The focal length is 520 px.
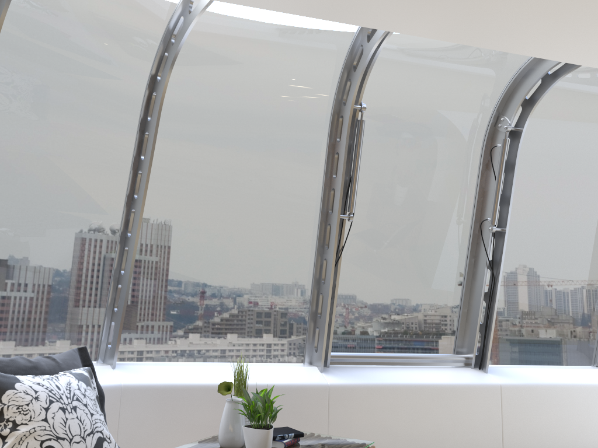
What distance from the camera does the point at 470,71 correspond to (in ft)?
13.9

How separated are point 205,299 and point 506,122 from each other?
296 cm

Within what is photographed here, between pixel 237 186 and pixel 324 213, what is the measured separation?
2.51ft

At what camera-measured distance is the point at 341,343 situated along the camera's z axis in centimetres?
461

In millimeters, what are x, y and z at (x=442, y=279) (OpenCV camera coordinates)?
(1320, 508, 4768)

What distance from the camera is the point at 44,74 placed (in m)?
3.44

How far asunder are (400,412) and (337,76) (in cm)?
274

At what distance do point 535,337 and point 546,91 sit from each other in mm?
2398

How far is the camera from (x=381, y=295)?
4.64 m

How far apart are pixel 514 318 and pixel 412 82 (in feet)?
8.17

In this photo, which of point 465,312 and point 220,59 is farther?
point 465,312

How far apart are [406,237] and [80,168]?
274 centimetres

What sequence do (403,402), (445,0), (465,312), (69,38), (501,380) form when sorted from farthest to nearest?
(465,312), (501,380), (403,402), (69,38), (445,0)

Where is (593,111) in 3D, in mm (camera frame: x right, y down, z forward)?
(2683, -1026, 4726)

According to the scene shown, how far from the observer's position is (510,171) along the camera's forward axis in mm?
4498

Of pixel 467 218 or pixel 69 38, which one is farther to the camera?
pixel 467 218

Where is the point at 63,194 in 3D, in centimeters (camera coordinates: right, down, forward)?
(-167, -21, 367)

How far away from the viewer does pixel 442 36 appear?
3.24m

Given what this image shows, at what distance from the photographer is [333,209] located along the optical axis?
439 centimetres

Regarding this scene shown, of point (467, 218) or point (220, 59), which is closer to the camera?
point (220, 59)

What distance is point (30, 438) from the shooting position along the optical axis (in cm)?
176

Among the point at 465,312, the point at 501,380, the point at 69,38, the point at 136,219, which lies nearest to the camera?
the point at 69,38

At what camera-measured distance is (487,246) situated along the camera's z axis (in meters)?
4.60
